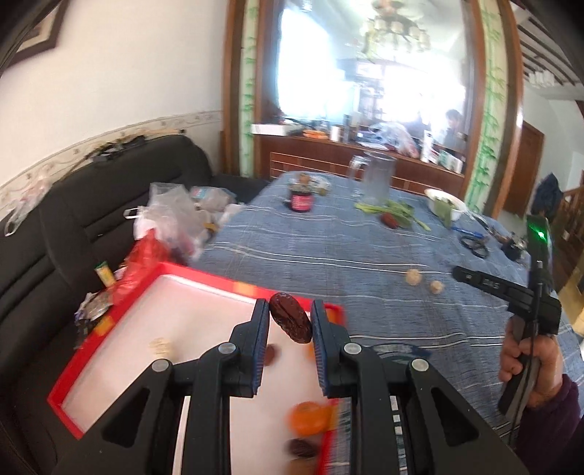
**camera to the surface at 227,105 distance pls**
1.219 metres.

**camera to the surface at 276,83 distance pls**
1.180 metres.

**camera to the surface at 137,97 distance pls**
0.835 metres.

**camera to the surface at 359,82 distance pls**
0.978 metres.

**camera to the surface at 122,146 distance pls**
0.841 metres.

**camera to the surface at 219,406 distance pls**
0.051 metres.

